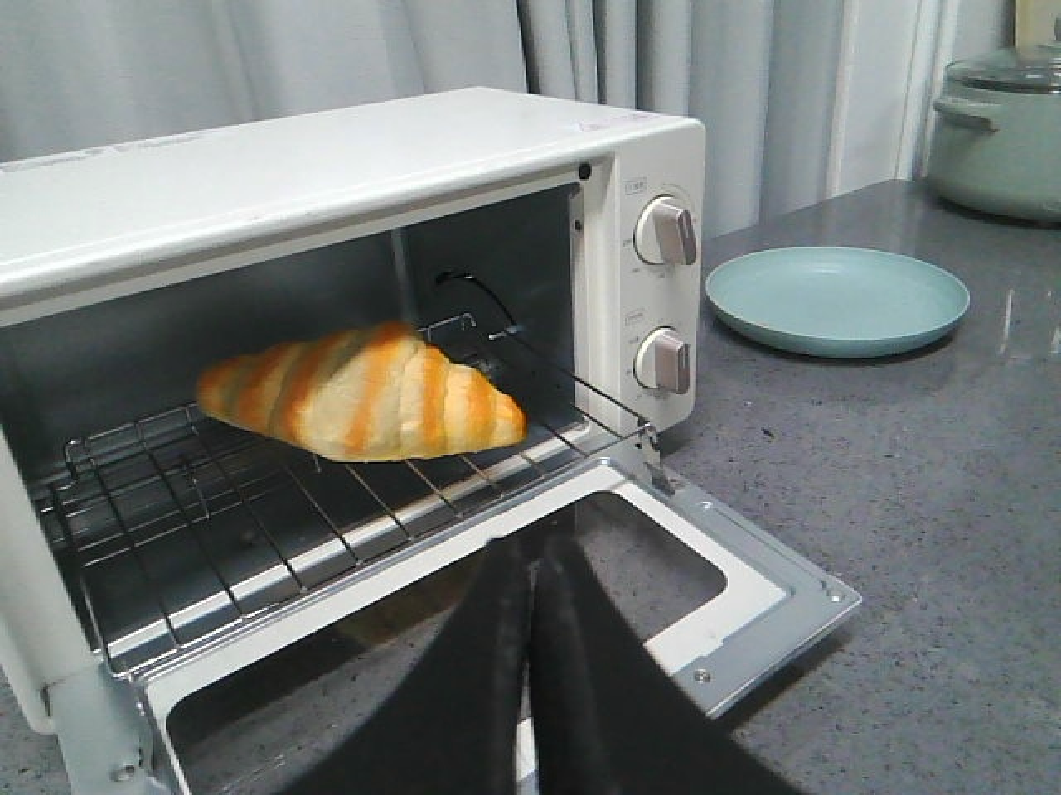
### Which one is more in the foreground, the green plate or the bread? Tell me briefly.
That's the bread.

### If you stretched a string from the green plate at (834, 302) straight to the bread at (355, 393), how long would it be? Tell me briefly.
Roughly 18.3 inches.

